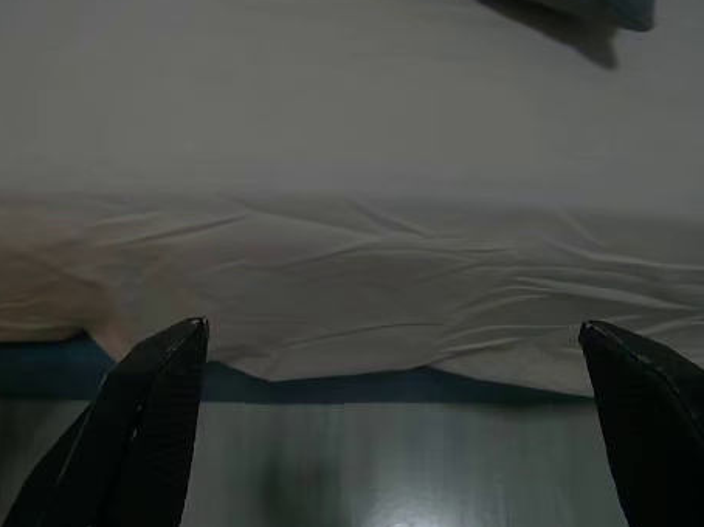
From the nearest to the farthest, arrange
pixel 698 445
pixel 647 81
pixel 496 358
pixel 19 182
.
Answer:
pixel 698 445
pixel 19 182
pixel 647 81
pixel 496 358

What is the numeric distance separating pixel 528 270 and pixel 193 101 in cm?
24.8

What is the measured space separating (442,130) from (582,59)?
0.125 meters

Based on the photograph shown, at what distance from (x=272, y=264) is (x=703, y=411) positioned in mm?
335

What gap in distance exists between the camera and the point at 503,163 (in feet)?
1.320

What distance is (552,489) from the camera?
0.724 m

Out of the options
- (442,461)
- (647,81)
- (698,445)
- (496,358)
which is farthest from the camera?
(442,461)

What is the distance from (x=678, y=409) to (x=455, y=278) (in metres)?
0.341

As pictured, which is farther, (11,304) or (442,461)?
(442,461)

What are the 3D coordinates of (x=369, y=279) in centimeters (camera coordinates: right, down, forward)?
(1.1, 1.1, 41.9)

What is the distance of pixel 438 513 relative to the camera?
0.713 metres

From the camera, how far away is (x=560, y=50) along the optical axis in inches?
17.22

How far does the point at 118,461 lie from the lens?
73 millimetres

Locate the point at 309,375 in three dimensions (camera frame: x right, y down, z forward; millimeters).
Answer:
(-39, 99, 550)

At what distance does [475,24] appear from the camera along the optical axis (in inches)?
17.20

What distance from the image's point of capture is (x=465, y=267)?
41.4cm

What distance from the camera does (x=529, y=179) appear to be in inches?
15.83

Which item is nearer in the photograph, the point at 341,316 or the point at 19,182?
the point at 19,182

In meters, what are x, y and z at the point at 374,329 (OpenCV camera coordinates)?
(0.016, 0.050, 0.476)

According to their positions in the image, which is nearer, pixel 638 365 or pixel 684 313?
pixel 638 365

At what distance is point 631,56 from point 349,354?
1.022 feet

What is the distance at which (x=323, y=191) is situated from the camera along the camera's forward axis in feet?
1.261

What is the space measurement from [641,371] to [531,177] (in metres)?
0.328
